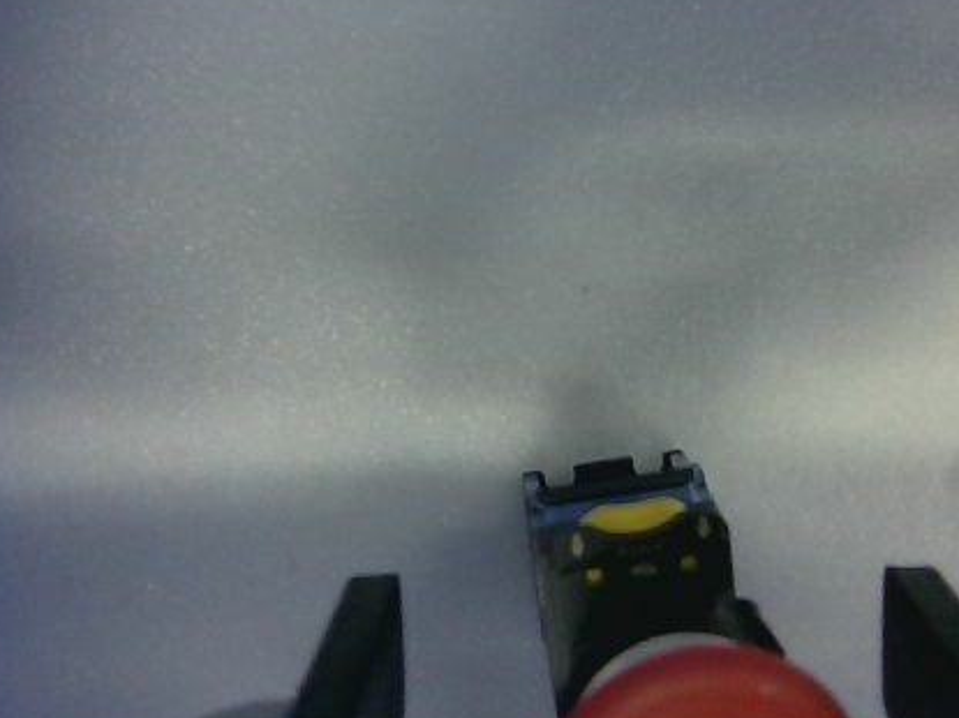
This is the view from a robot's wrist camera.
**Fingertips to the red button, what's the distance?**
My estimate: 0.037 m.

